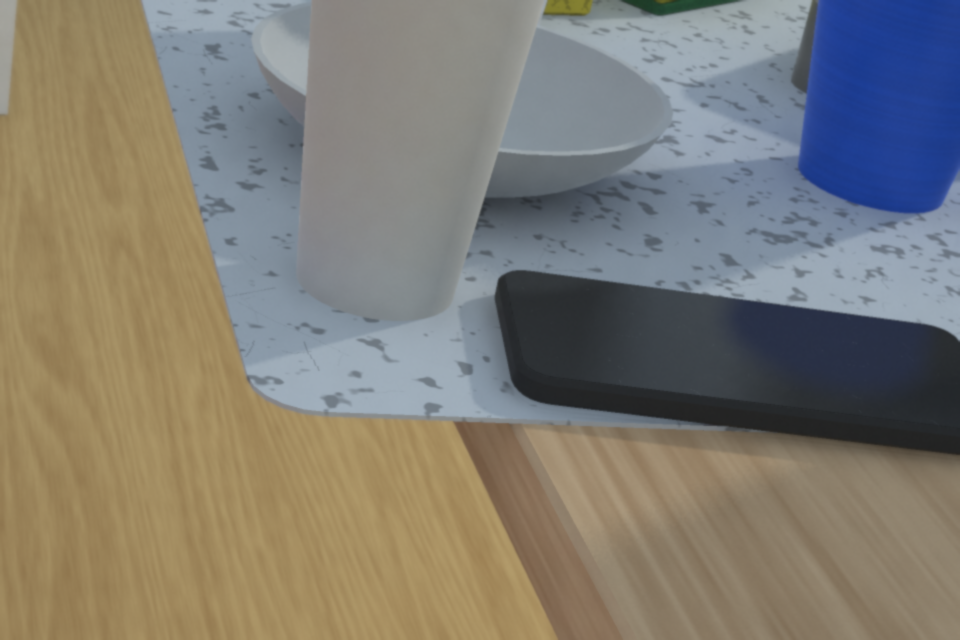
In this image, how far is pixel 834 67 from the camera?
2.206 feet

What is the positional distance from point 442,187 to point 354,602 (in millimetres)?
1319

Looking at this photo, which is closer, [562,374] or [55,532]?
[562,374]

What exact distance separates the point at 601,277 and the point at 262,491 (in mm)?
1387

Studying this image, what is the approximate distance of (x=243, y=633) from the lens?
1.714m

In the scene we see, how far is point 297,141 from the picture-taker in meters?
0.639

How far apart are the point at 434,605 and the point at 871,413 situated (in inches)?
52.20

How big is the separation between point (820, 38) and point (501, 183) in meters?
0.158

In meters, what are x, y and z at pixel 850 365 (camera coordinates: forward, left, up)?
(0.541, -0.107, -0.013)

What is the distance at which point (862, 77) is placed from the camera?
0.664m

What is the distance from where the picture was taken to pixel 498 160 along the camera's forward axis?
0.579 m

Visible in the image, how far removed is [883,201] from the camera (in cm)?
68.3

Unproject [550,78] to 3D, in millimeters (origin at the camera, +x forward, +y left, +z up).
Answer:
(692, -26, 89)

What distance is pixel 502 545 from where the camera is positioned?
192.7 cm

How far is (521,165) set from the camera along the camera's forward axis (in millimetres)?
581

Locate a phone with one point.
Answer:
(730, 361)

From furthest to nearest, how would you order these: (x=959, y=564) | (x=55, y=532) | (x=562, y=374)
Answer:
(x=55, y=532) > (x=562, y=374) > (x=959, y=564)

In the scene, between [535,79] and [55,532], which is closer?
[535,79]
